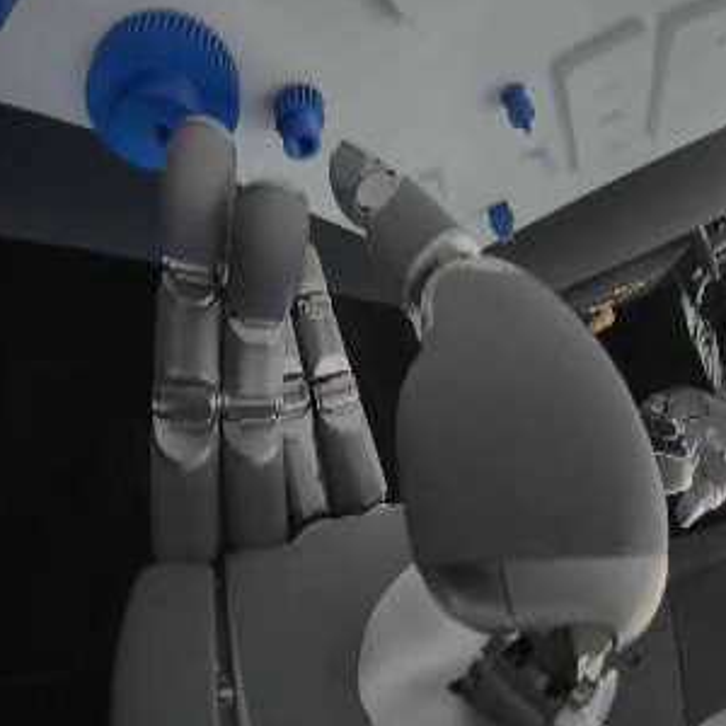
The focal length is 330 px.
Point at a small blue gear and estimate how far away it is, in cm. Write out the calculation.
Location: (301, 110)
Edges: (298, 85), (298, 158)
Size in the image = 158 - 85 = 73 px
Physical size: about 2.5 cm
Depth = focal length * physical size / size in the image = 330 * 2.5 / 73 = 11.3 cm
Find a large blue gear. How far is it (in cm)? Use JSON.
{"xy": [153, 81], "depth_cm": 8.1}
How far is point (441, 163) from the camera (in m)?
0.19
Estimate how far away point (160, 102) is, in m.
0.08
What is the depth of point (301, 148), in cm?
12.1
